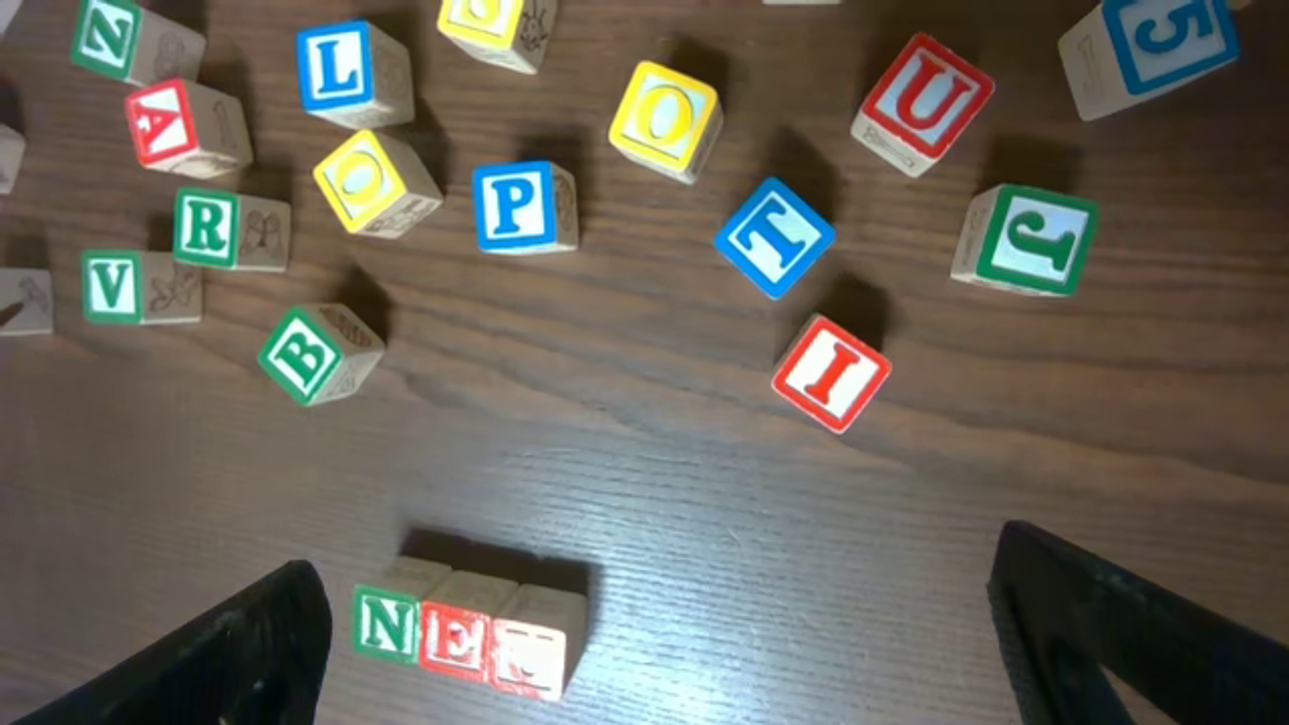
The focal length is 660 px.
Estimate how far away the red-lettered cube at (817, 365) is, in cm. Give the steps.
Actual span ≈ 3.2 cm
Opposite edges: (790, 346), (869, 402)
Apparent span = sqrt((869 - 790)^2 + (402 - 346)^2) = 97 px
Depth = focal length * actual span / apparent span = 660 * 3.2 / 97 = 21.8 cm
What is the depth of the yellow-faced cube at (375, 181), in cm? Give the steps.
Actual span ≈ 3.9 cm
Opposite edges: (348, 141), (407, 230)
Apparent span = sqrt((407 - 348)^2 + (230 - 141)^2) = 107 px
Depth = focal length * actual span / apparent span = 660 * 3.9 / 107 = 24.1 cm
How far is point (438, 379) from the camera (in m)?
0.279
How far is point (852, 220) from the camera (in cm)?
23.9
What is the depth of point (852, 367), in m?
0.216
